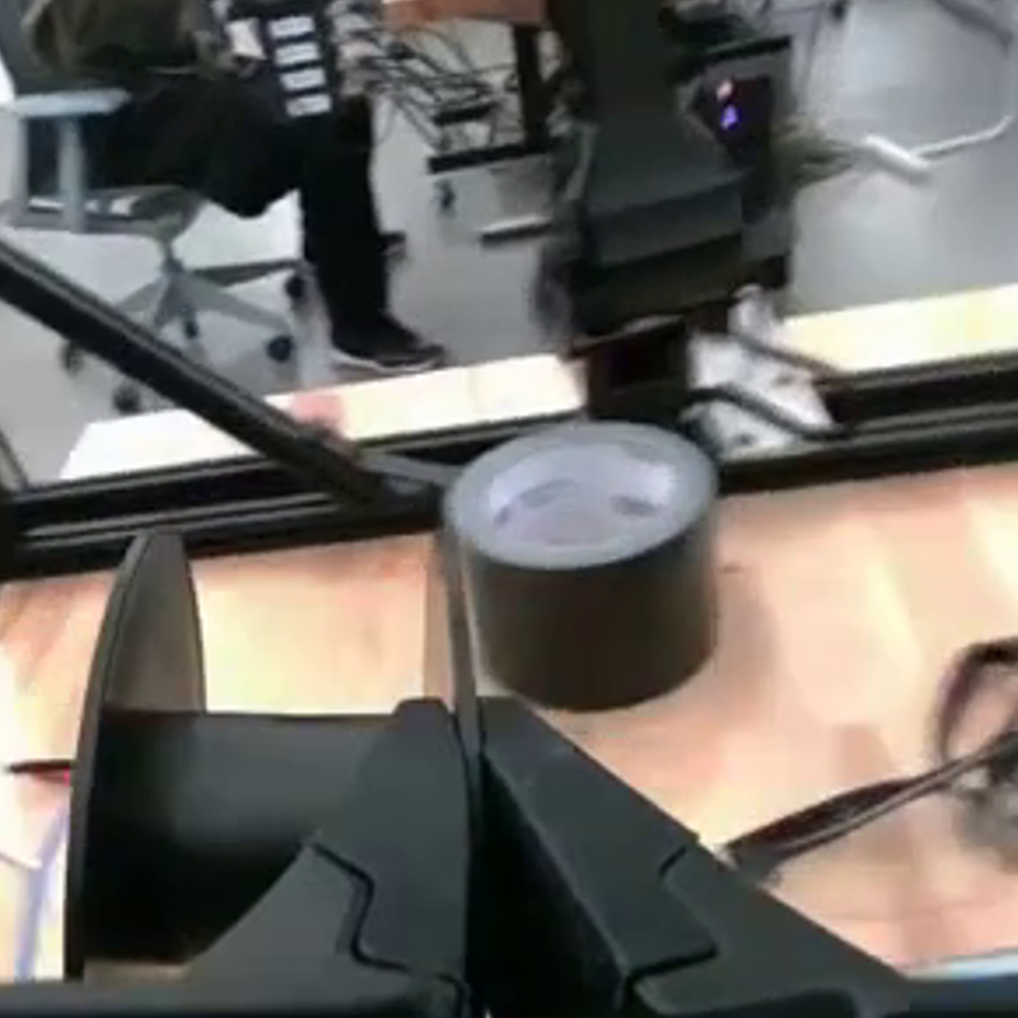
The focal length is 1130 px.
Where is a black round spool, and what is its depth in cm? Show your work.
Pixel: (578, 509)
Endpoints: (580, 425), (580, 708)
Span in pixels = 708 - 425 = 283 px
True span: about 12.4 cm
Distance from the camera = focal length * true span / span in pixels = 1130 * 12.4 / 283 = 49.5 cm
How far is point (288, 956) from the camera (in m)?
0.060
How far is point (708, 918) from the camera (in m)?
0.064
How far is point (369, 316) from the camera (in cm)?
255.2
